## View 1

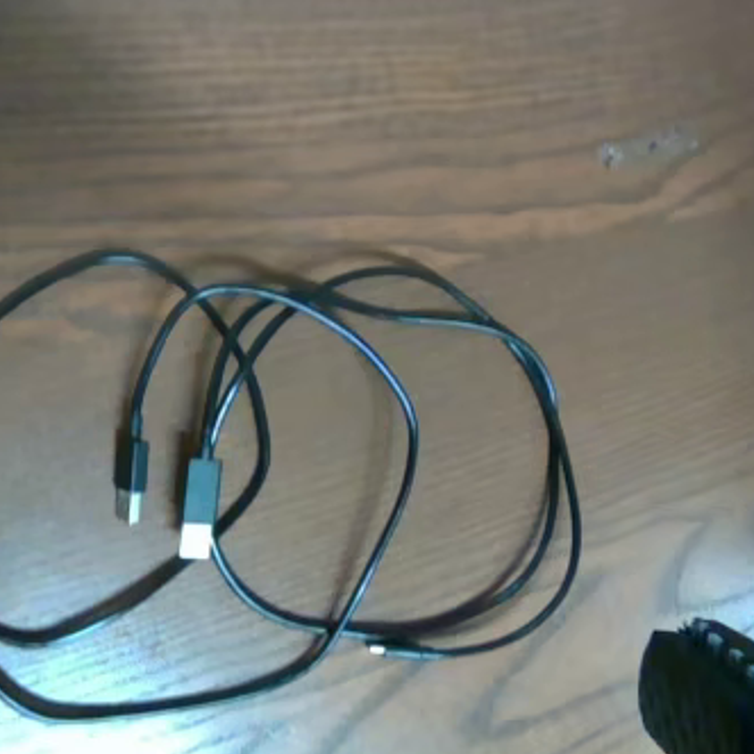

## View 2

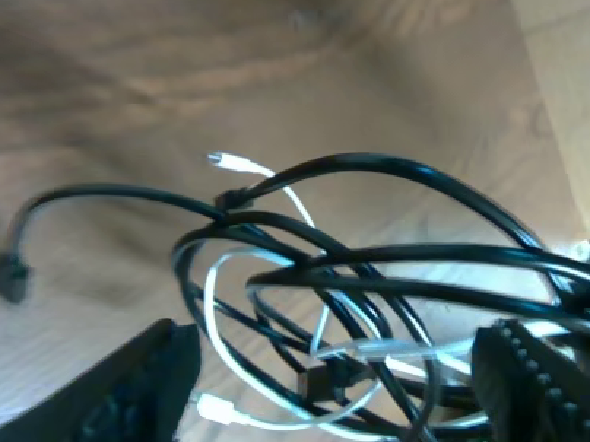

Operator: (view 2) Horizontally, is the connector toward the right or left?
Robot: left
